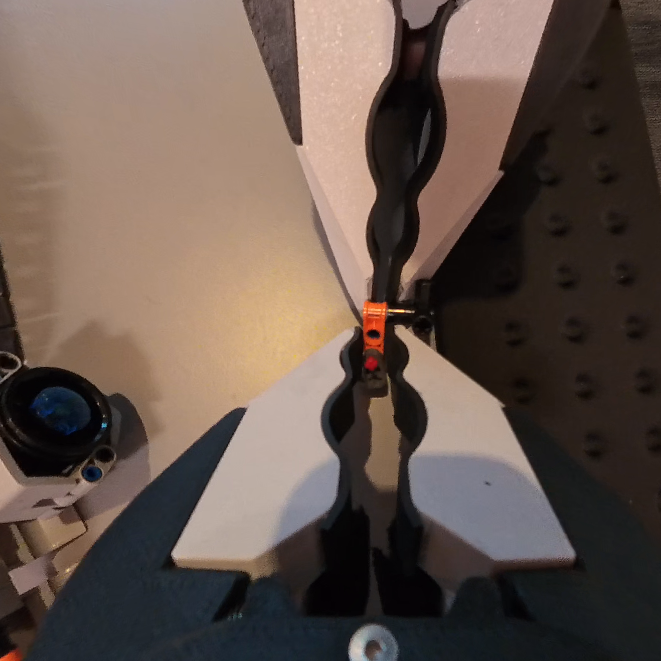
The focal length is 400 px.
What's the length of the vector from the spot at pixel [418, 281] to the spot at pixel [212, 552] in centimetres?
Around 10.4 cm
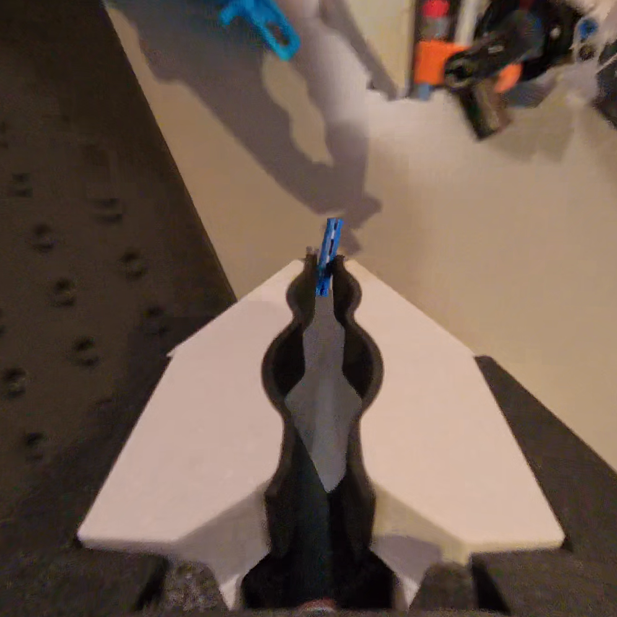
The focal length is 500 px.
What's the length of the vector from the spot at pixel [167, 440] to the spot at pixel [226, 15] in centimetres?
Around 18.3 cm
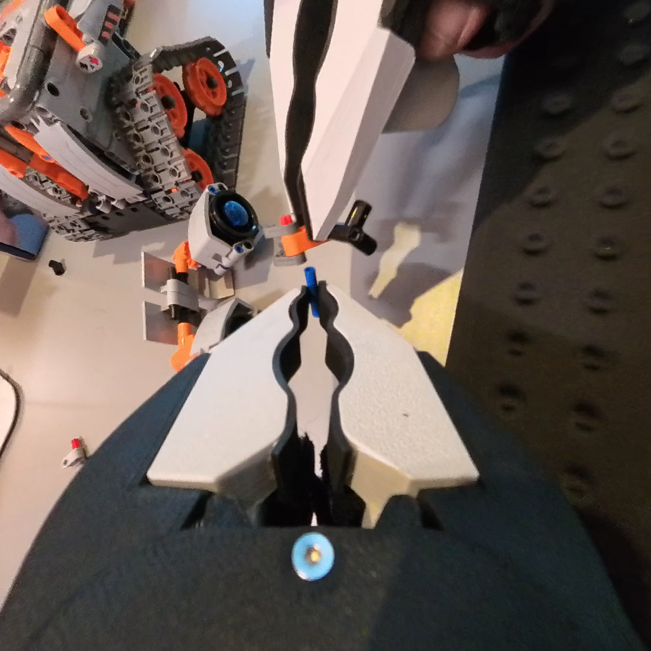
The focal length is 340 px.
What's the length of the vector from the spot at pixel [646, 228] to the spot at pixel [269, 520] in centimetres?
Around 20.4 cm
